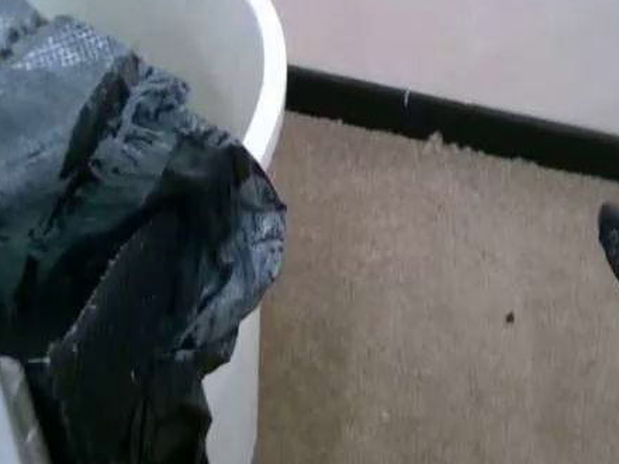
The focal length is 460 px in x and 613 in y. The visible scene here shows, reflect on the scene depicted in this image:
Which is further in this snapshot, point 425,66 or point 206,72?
point 425,66

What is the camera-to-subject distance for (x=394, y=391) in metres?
0.412

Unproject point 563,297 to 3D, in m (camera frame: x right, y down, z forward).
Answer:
(0.269, 0.052, 0.470)

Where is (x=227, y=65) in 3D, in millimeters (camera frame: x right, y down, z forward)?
(-47, -71, 259)

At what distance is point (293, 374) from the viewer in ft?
1.376

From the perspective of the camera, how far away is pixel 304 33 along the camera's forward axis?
56.6 cm

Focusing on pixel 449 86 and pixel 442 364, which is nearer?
pixel 442 364

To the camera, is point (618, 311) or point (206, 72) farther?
point (618, 311)

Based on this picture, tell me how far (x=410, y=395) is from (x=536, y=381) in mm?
123

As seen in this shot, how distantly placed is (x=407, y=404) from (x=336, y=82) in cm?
32.2

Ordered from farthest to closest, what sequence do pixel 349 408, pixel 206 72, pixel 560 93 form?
1. pixel 560 93
2. pixel 349 408
3. pixel 206 72

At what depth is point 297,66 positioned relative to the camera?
59.5 centimetres

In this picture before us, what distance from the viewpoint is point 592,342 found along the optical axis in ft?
1.451

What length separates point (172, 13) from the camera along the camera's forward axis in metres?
0.273

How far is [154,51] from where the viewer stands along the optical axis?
0.289 m

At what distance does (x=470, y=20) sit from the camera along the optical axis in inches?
19.97

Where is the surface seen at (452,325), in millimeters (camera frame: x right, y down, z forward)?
(142, 69, 449)

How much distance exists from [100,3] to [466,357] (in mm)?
370

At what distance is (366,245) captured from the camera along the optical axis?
503mm

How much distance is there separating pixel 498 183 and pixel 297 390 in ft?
1.054

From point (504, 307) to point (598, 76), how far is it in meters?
0.245

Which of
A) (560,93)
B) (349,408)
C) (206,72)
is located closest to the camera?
(206,72)

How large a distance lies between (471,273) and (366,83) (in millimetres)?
226
